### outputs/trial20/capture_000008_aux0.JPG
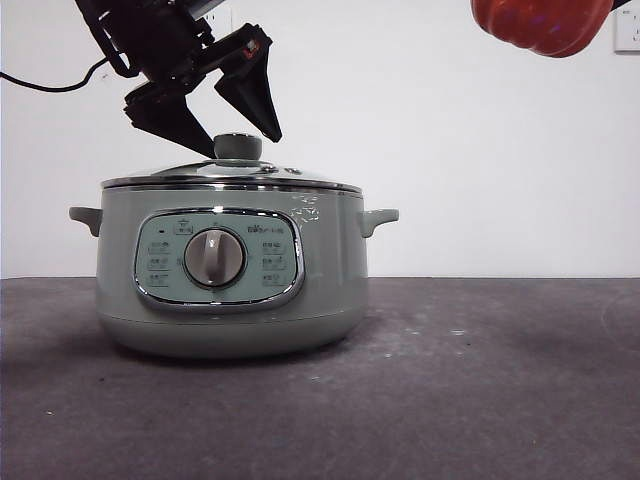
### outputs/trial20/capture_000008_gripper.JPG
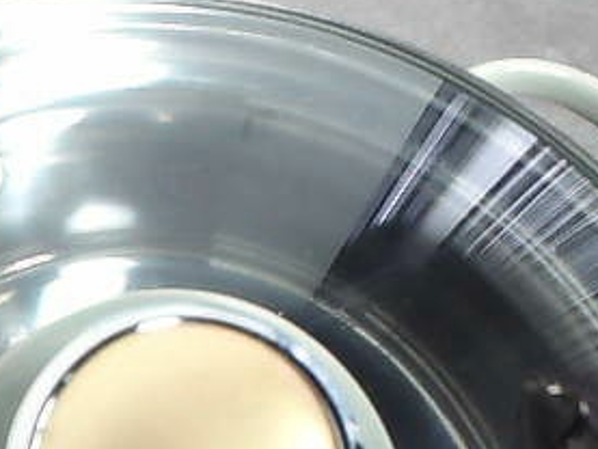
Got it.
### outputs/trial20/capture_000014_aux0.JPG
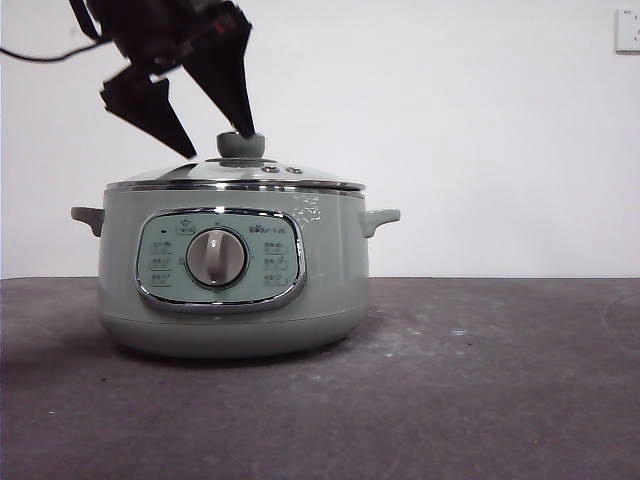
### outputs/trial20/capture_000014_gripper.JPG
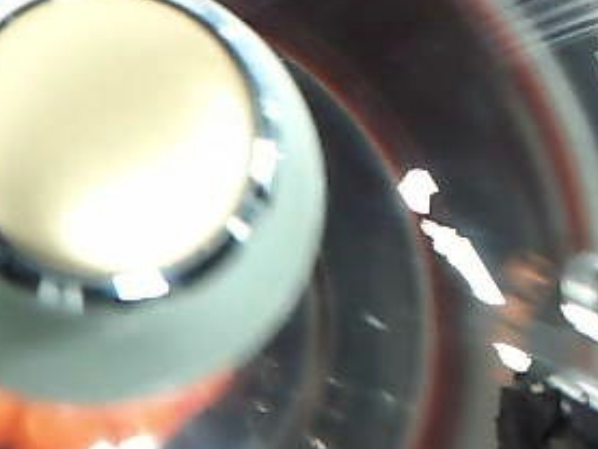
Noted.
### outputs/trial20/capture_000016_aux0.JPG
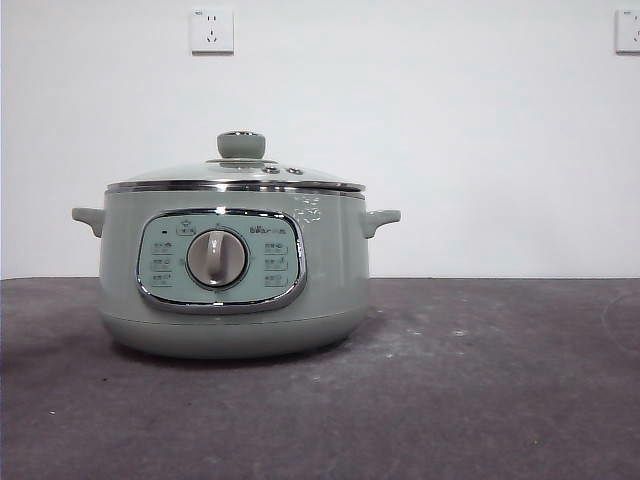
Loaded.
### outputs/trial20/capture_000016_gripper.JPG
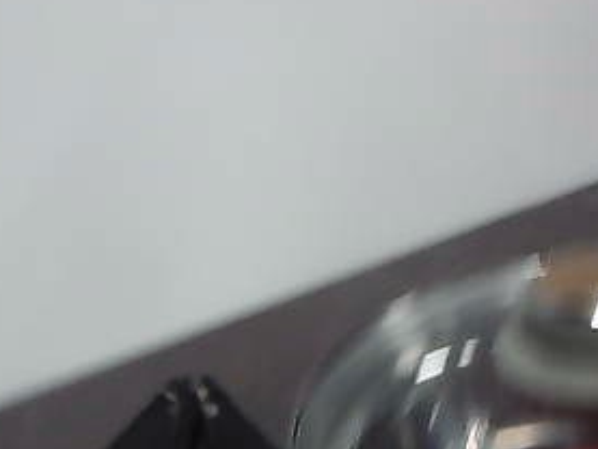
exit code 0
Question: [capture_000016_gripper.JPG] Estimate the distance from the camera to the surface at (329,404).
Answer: 42.3 cm.

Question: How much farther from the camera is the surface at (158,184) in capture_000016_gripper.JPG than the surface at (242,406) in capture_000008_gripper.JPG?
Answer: 68.5 cm.

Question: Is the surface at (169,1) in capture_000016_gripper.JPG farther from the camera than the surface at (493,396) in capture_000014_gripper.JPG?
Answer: Yes.

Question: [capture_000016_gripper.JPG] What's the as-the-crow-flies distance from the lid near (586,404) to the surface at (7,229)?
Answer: 54.3 cm.

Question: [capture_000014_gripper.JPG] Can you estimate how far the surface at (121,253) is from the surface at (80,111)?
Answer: 2.1 cm.

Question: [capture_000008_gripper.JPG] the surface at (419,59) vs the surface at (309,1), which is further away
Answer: The surface at (309,1).

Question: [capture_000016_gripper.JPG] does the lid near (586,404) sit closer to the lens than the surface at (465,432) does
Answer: Yes.

